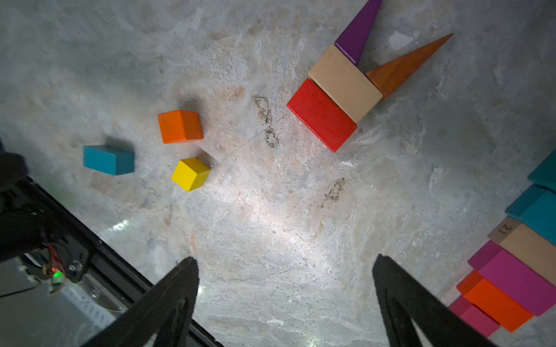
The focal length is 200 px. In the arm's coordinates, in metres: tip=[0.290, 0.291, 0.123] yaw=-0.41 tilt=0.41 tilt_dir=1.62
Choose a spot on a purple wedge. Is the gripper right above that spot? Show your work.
Purple wedge: at (356, 32)
Where the gripper would land: (304, 211)
Error right in the image ≈ 0.042 m
Error up in the image ≈ 0.150 m
Image right, in the arm's axes = (cos(yaw), sin(yaw)) = (cos(-0.41), sin(-0.41)) = (0.917, -0.399)
Image up, in the arm's axes = (-sin(yaw), cos(yaw)) = (0.399, 0.917)
Move = error right × image right + error up × image up = 0.042 × (0.917, -0.399) + 0.150 × (0.399, 0.917) = (0.098, 0.121) m
New position = tip + move = (0.290, 0.291) + (0.098, 0.121) = (0.388, 0.412) m
Length of the move = √(0.098² + 0.121²) = 0.156 m
Lined up (within 0.02 m)? 0.156 ≥ 0.02, so no
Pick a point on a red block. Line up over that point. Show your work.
Red block: at (321, 116)
Where the gripper would land: (304, 211)
Error right in the image ≈ 0.015 m
Error up in the image ≈ 0.088 m
Image right, in the arm's axes = (cos(yaw), sin(yaw)) = (cos(-0.41), sin(-0.41)) = (0.917, -0.399)
Image up, in the arm's axes = (-sin(yaw), cos(yaw)) = (0.399, 0.917)
Move = error right × image right + error up × image up = 0.015 × (0.917, -0.399) + 0.088 × (0.399, 0.917) = (0.049, 0.075) m
New position = tip + move = (0.290, 0.291) + (0.049, 0.075) = (0.339, 0.366) m
Length of the move = √(0.049² + 0.075²) = 0.090 m
Lined up before moving (within 0.02 m)? 0.090 ≥ 0.02, so no
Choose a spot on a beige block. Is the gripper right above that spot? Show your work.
Beige block: at (345, 81)
Where the gripper would land: (304, 211)
Error right in the image ≈ 0.033 m
Error up in the image ≈ 0.114 m
Image right, in the arm's axes = (cos(yaw), sin(yaw)) = (cos(-0.41), sin(-0.41)) = (0.917, -0.399)
Image up, in the arm's axes = (-sin(yaw), cos(yaw)) = (0.399, 0.917)
Move = error right × image right + error up × image up = 0.033 × (0.917, -0.399) + 0.114 × (0.399, 0.917) = (0.076, 0.091) m
New position = tip + move = (0.290, 0.291) + (0.076, 0.091) = (0.366, 0.382) m
Length of the move = √(0.076² + 0.091²) = 0.119 m
Lined up (within 0.02 m)? 0.119 ≥ 0.02, so no
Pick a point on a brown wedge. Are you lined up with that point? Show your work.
Brown wedge: at (403, 67)
Where the gripper would land: (304, 211)
Error right in the image ≈ 0.078 m
Error up in the image ≈ 0.122 m
Image right, in the arm's axes = (cos(yaw), sin(yaw)) = (cos(-0.41), sin(-0.41)) = (0.917, -0.399)
Image up, in the arm's axes = (-sin(yaw), cos(yaw)) = (0.399, 0.917)
Move = error right × image right + error up × image up = 0.078 × (0.917, -0.399) + 0.122 × (0.399, 0.917) = (0.120, 0.081) m
New position = tip + move = (0.290, 0.291) + (0.120, 0.081) = (0.410, 0.372) m
Length of the move = √(0.120² + 0.081²) = 0.145 m
Lined up (within 0.02 m)? 0.145 ≥ 0.02, so no
